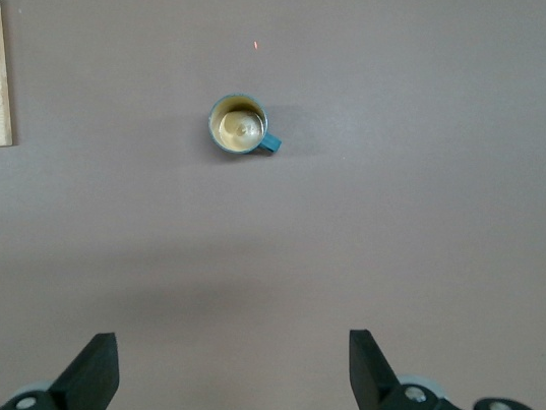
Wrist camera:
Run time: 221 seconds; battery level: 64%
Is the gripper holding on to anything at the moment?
No, its fingers are open and there is nothing between them.
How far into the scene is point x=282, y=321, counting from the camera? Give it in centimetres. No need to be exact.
66 cm
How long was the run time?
The run time was 221 seconds.
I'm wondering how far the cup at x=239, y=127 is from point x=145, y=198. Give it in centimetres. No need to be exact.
20 cm
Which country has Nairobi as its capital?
Nairobi is the capital of Kenya.
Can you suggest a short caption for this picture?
A lone blue mug on a plain surface
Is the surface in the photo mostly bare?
Yes, most of the surface is empty.
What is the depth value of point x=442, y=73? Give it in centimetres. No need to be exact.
63 cm
